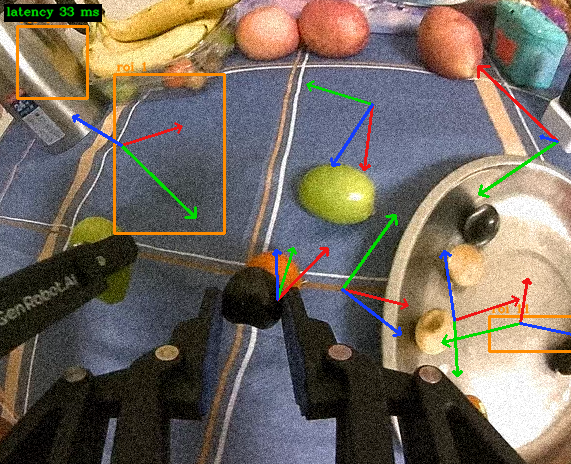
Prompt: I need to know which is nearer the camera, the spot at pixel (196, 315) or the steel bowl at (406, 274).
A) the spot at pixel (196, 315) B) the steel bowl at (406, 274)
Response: B

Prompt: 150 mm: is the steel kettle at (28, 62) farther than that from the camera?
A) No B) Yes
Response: B

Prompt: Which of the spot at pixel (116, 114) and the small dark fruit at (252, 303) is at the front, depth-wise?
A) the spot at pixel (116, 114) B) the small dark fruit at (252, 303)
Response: B

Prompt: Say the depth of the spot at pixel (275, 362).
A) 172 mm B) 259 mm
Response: A

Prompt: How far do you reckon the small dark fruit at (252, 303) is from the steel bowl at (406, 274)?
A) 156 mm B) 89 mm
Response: B

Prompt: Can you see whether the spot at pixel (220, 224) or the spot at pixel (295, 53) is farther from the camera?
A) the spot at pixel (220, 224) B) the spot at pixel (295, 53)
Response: B

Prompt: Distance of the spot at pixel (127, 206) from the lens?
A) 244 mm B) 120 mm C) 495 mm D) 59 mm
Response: A

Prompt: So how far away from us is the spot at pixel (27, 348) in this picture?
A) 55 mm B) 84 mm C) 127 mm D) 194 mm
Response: D

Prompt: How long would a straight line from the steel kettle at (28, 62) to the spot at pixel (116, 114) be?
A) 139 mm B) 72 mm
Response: A

